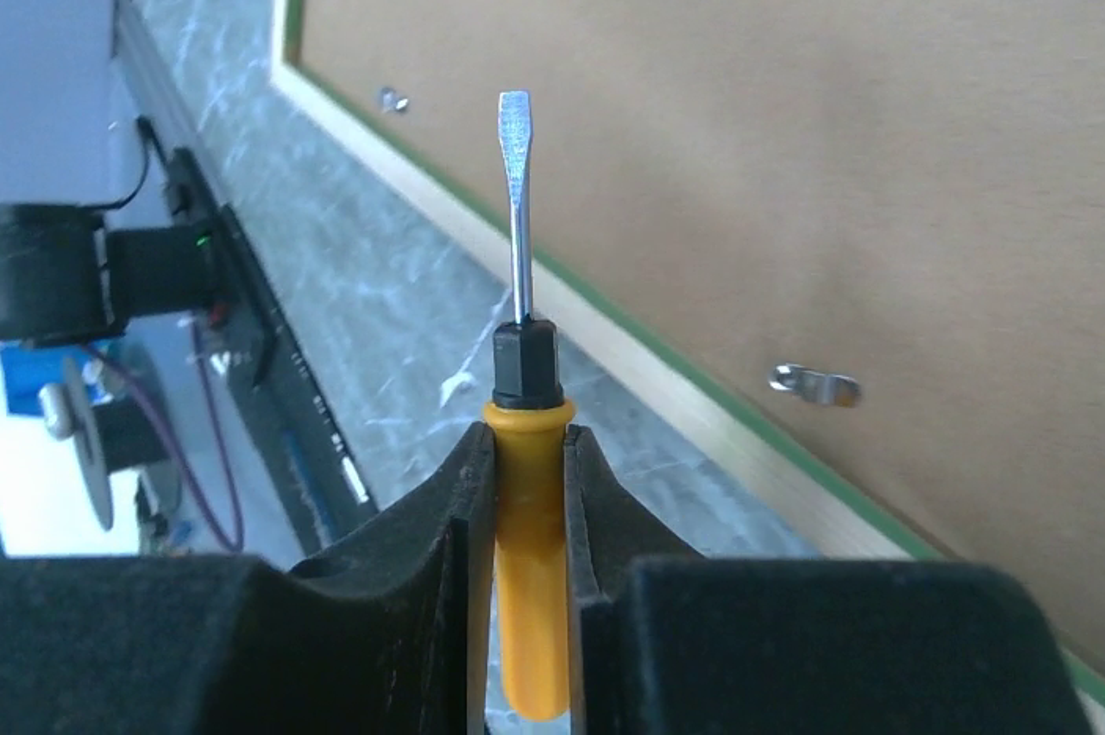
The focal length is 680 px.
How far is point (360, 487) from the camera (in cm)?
40.0
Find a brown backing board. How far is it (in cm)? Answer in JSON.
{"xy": [873, 176], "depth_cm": 15.0}
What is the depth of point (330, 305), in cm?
38.8
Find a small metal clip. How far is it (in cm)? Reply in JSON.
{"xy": [822, 388], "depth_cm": 16.6}
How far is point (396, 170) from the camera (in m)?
0.276
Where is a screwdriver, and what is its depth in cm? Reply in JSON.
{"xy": [530, 412], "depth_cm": 13.4}
